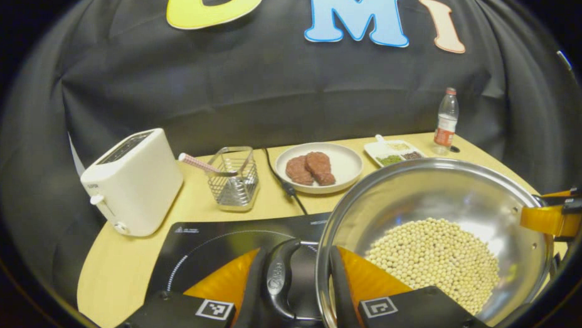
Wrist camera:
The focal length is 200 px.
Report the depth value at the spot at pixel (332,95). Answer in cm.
57.1cm

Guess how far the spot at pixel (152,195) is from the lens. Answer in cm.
33.8cm

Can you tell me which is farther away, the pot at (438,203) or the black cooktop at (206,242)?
The black cooktop

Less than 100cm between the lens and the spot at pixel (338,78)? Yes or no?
Yes

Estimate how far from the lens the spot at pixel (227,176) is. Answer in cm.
34.7cm

